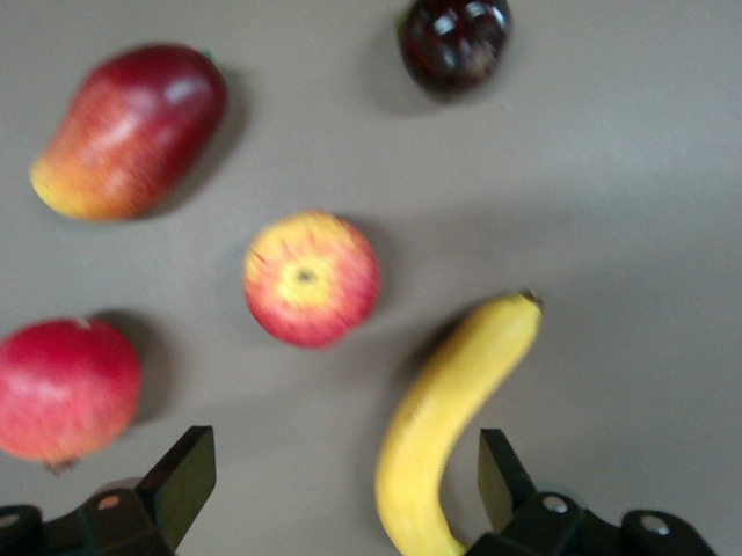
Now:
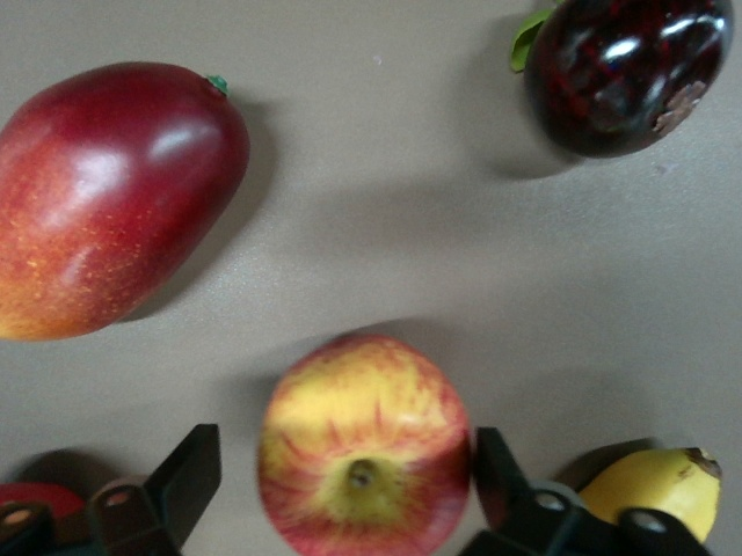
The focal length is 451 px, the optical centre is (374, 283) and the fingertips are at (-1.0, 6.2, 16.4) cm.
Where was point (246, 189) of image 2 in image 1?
[230, 125]
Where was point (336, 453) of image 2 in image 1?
[286, 261]
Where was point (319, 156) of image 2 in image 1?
[276, 105]
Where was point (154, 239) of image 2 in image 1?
[173, 150]
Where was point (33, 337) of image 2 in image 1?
[98, 213]
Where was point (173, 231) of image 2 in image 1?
[184, 145]
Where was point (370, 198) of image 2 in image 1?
[311, 132]
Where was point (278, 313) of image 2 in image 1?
[252, 210]
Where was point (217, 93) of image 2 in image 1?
[207, 60]
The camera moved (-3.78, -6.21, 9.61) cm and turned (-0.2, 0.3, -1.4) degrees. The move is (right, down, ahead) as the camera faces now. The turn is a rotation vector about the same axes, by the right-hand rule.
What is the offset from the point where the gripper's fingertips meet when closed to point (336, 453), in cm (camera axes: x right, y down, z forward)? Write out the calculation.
In image 1: (286, 261)
Lens distortion: small
Without the rotation = (286, 261) rotated by (0.2, -0.3, 1.4) degrees = (284, 257)
Parallax in y = 257 − 453 = -196 px
Pixels from centre = 257 − 283 = -26 px
Depth = (focal length × move down − pixels from centre × move ahead) ÷ parallax = (451 × (-6.21) − (-26) × 9.61) ÷ (-196) = (-2800.71 − (-249.86)) ÷ (-196) = -2550.85 ÷ (-196) = 13.0 cm
Right of the camera = (x − centre x) × depth ÷ focal length = (336 − 374) × 13.0 ÷ 451 = -1.1 cm
Down from the camera = (y − centre y) × depth ÷ focal length = (453 − 283) × 13.0 ÷ 451 = 4.9 cm
From the fingertips = (right, down, depth) − fingertips = (-1.1, 4.9, 13.0) − (-1.0, 6.2, 16.4) = (-0.1, -1.3, -3.4) cm
Would closing now pinch that exact spot? maybe
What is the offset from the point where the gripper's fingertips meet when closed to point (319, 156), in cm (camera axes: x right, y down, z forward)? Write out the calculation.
In image 1: (276, 105)
Lens distortion: small
Without the rotation = (276, 105) rotated by (0.2, -0.3, 1.4) degrees = (278, 101)
Parallax in y = 101 − 156 = -55 px
Pixels from centre = 101 − 283 = -182 px
Depth = (focal length × move down − pixels from centre × move ahead) ÷ parallax = (451 × (-6.21) − (-182) × 9.61) ÷ (-55) = (-2800.71 − (-1749.02)) ÷ (-55) = -1051.69 ÷ (-55) = 19.1 cm
Right of the camera = (x − centre x) × depth ÷ focal length = (319 − 374) × 19.1 ÷ 451 = -2.3 cm
Down from the camera = (y − centre y) × depth ÷ focal length = (156 − 283) × 19.1 ÷ 451 = -5.4 cm
From the fingertips = (right, down, depth) − fingertips = (-2.3, -5.4, 19.1) − (-1.0, 6.2, 16.4) = (-1.3, -11.6, 2.7) cm
Would closing now pinch that exact spot? no
